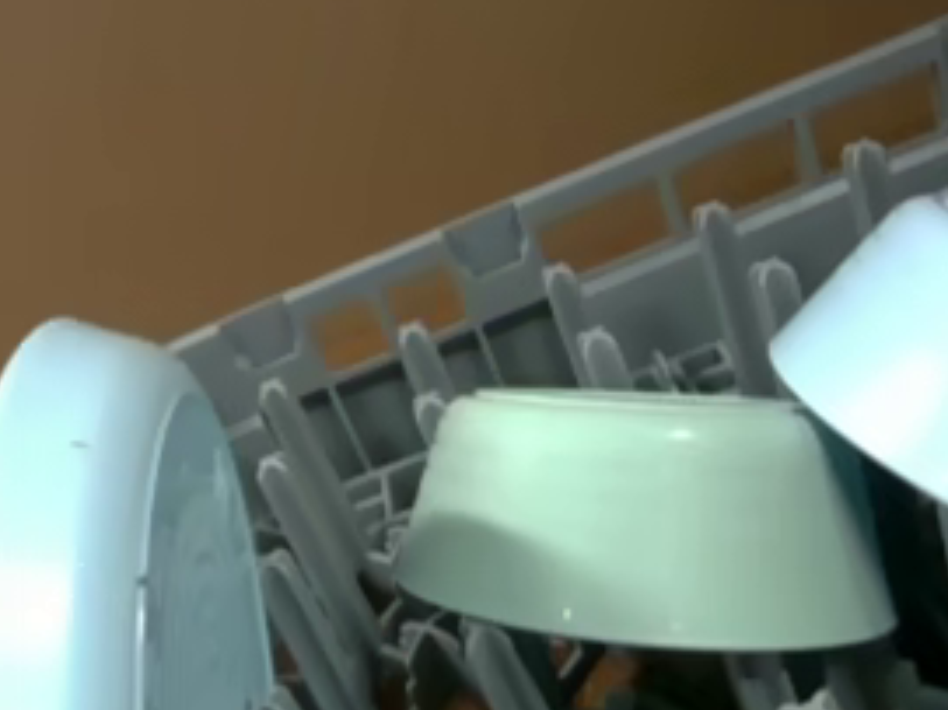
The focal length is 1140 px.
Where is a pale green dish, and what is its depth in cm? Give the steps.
Pixel: (631, 519)
Edges: (412, 511), (870, 529)
Size in the image = sqrt((870 - 412)^2 + (529 - 511)^2) = 458 px
True size ≈ 10.2 cm
Distance from the camera = focal length * true size / size in the image = 1140 * 10.2 / 458 = 25.4 cm
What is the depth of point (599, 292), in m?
0.421
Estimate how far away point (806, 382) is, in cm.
25.1
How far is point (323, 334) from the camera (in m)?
0.444
